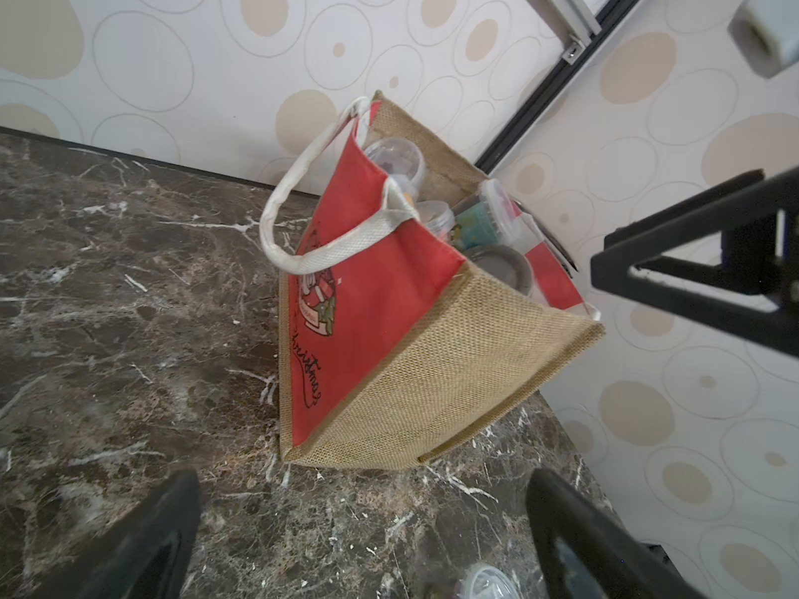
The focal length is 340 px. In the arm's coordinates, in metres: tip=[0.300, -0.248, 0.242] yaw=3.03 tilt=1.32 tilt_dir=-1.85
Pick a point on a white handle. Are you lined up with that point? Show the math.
White handle: at (398, 210)
Spot straight below the gripper: (186, 594)
Gap right in the picture ≈ 0.021 m
Gap up in the picture ≈ 0.150 m
Picture right, in the arm's axes = (cos(yaw), sin(yaw)) = (cos(3.03), sin(3.03)) = (-0.994, 0.111)
Picture up, in the arm's axes = (-sin(yaw), cos(yaw)) = (-0.111, -0.994)
Move = gap right × picture right + gap up × picture up = 0.021 × (-0.994, 0.111) + 0.150 × (-0.111, -0.994) = (-0.038, -0.147) m
Target = tip + move = (0.300, -0.248) + (-0.038, -0.147) = (0.262, -0.395) m
Distance to move = √((-0.038)² + (-0.147)²) = 0.152 m
Lined up (within 0.02 m)? 0.152 ≥ 0.02, so no
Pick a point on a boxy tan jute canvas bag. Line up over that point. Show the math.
Boxy tan jute canvas bag: at (488, 344)
Spot straight below the gripper: (186, 594)
Gap right in the picture ≈ 0.114 m
Gap up in the picture ≈ 0.111 m
Picture right, in the arm's axes = (cos(yaw), sin(yaw)) = (cos(3.03), sin(3.03)) = (-0.994, 0.111)
Picture up, in the arm's axes = (-sin(yaw), cos(yaw)) = (-0.111, -0.994)
Move = gap right × picture right + gap up × picture up = 0.114 × (-0.994, 0.111) + 0.111 × (-0.111, -0.994) = (-0.126, -0.098) m
Target = tip + move = (0.300, -0.248) + (-0.126, -0.098) = (0.174, -0.346) m
Distance to move = √((-0.126)² + (-0.098)²) = 0.160 m
Already lined up (within 0.02 m)? 0.160 ≥ 0.02, so no
